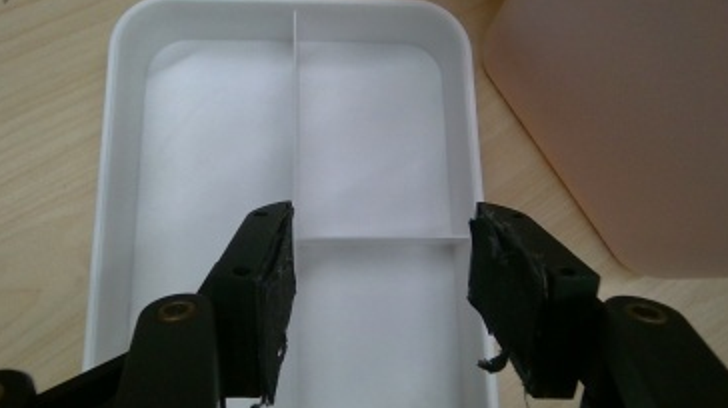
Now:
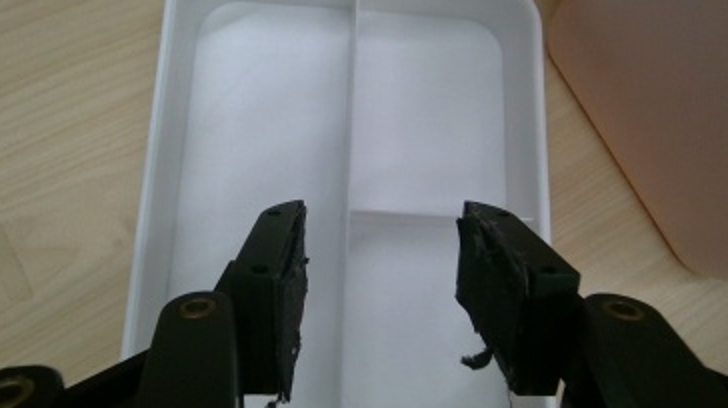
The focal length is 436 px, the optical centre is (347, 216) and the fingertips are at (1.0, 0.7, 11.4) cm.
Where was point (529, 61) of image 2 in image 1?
[461, 82]
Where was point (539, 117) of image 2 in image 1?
[472, 136]
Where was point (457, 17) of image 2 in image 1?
[395, 42]
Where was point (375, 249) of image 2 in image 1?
[327, 273]
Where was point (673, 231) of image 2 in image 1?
[611, 234]
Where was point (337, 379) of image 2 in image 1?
[297, 396]
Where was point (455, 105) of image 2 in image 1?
[397, 128]
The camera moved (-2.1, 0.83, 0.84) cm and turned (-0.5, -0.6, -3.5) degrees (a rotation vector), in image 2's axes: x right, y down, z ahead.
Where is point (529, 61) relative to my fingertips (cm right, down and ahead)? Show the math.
In image 1: (461, 82)
Lens distortion: small
Corrected for the turn = (461, 82) rotated by (0.5, 0.6, 3.5) degrees = (474, 85)
Disparity in x = 474 - 529 = -55 px
Pixels from centre = 474 - 347 = 127 px
Depth = (focal length · move right - pixels from centre · move ahead) / disparity = (436 · (-2.1) - 127 · 0.84) / (-55) = (-915.6 - 106.68) / (-55) = -1022.28 / (-55) = 18.6 cm
Right of the camera = (x - centre x) · depth / focal length = (529 - 347) · 18.6 / 436 = 7.8 cm
Down from the camera = (y - centre y) · depth / focal length = (61 - 216) · 18.6 / 436 = -6.6 cm
From the fingertips = (right, down, depth) - fingertips = (7.8, -6.6, 18.6) - (1.0, 0.7, 11.4) = (6.8, -7.3, 7.2) cm
Is that point where the fingertips would close? no
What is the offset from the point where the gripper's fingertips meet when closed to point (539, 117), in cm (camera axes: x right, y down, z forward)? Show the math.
In image 1: (472, 136)
Lens distortion: small
Corrected for the turn = (472, 136) rotated by (0.5, 0.6, 3.5) degrees = (482, 140)
Disparity in x = 482 - 539 = -57 px
Pixels from centre = 482 - 347 = 135 px
Depth = (focal length · move right - pixels from centre · move ahead) / disparity = (436 · (-2.1) - 135 · 0.84) / (-57) = (-915.6 - 113.4) / (-57) = -1029 / (-57) = 18.1 cm
Right of the camera = (x - centre x) · depth / focal length = (539 - 347) · 18.1 / 436 = 8.0 cm
Down from the camera = (y - centre y) · depth / focal length = (117 - 216) · 18.1 / 436 = -4.1 cm
From the fingertips = (right, down, depth) - fingertips = (8.0, -4.1, 18.1) - (1.0, 0.7, 11.4) = (7.0, -4.8, 6.7) cm
Is that point where the fingertips would close? no
